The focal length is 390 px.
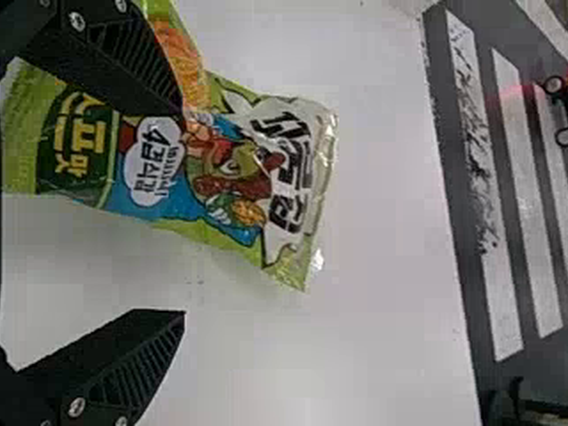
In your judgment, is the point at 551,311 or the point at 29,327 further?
the point at 551,311

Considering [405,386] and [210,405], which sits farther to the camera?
[405,386]

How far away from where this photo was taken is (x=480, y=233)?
2.210 metres

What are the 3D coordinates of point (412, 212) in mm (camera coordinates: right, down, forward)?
(166, -1, 481)

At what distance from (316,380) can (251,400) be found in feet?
0.224

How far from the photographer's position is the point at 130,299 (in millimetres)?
266

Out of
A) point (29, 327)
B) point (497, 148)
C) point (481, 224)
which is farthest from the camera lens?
point (497, 148)

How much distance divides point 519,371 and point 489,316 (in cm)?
48.4

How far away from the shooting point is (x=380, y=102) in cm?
48.1

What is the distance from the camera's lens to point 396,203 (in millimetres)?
464

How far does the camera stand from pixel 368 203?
0.431 metres

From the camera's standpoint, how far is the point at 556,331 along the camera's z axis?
2756 mm

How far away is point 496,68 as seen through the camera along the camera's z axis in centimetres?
286.7

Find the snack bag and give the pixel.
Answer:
(235, 178)

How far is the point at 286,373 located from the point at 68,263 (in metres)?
0.187

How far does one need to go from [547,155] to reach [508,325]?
1.978 meters

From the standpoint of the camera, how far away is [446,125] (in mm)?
2173

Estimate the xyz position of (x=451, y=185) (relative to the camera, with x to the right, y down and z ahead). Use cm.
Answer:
(94.7, -15.6, 208.9)
